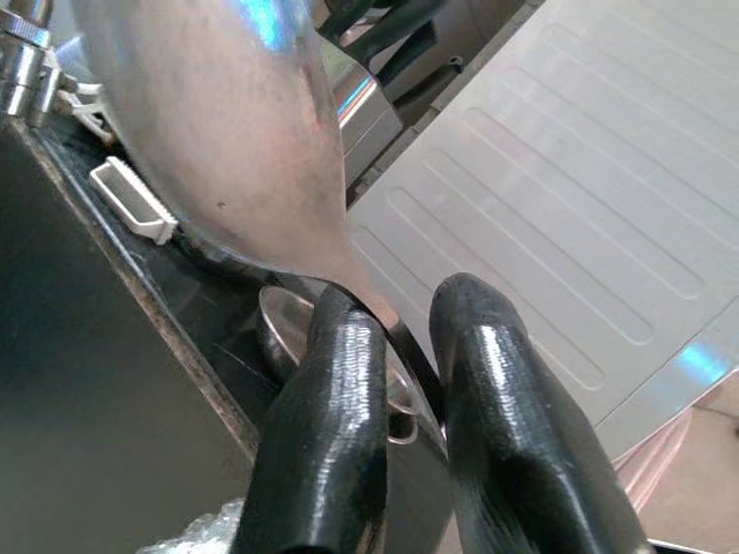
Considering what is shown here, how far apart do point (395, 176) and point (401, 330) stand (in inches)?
26.49

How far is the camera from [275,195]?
0.08m

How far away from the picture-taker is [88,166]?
1.321 feet

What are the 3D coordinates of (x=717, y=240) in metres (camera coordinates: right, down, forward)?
(0.452, -0.045, 0.593)

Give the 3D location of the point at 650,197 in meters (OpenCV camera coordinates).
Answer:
(0.383, -0.106, 0.624)

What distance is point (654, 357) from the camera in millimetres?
596

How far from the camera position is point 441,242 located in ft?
2.32

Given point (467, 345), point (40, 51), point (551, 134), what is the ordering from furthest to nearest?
point (551, 134)
point (40, 51)
point (467, 345)

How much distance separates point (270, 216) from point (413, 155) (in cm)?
68.3

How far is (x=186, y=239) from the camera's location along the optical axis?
42.3 centimetres

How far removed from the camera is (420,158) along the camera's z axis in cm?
73.1

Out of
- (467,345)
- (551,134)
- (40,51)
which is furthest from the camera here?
(551,134)

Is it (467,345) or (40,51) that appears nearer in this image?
(467,345)

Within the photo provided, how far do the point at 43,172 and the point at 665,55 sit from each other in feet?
2.53

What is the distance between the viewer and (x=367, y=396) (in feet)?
0.20

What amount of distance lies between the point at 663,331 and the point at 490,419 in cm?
65.3

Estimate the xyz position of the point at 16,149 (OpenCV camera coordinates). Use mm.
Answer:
(-295, -105, 379)

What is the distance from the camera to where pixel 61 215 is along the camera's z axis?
35.3 cm

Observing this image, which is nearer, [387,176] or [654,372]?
[654,372]

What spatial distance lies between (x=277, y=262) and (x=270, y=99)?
2.9cm

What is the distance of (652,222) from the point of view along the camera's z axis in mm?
619

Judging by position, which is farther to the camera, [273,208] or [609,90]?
[609,90]

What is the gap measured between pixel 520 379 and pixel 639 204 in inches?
26.48
